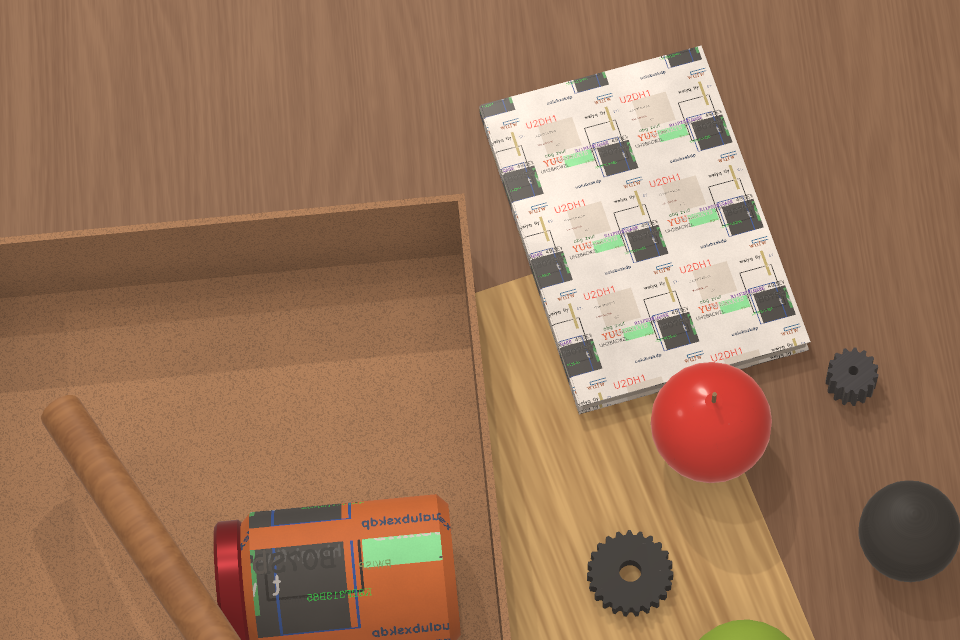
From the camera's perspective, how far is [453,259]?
183.3 centimetres

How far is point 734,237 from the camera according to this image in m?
1.825

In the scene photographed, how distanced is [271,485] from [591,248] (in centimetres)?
23.5

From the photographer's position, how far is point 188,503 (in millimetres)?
1774

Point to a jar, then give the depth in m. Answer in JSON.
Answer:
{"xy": [340, 572], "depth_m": 1.667}

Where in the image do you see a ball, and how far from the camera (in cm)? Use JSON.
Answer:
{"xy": [909, 531], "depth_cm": 170.3}

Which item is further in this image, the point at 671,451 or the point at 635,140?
the point at 635,140

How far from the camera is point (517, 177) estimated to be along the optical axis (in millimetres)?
1844

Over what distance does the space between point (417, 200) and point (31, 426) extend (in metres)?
0.261

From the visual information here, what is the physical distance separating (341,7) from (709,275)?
0.292 m

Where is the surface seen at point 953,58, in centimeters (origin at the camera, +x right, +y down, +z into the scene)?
(28.9, -15.9, 188.5)

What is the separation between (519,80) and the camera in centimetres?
188.5

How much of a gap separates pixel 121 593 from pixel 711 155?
435mm

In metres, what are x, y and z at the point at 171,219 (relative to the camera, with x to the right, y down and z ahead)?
(-0.185, -0.060, 1.852)

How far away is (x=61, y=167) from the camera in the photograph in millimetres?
1868

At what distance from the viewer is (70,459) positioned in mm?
1721

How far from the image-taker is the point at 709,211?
1.832m

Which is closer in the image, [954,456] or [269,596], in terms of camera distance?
[269,596]
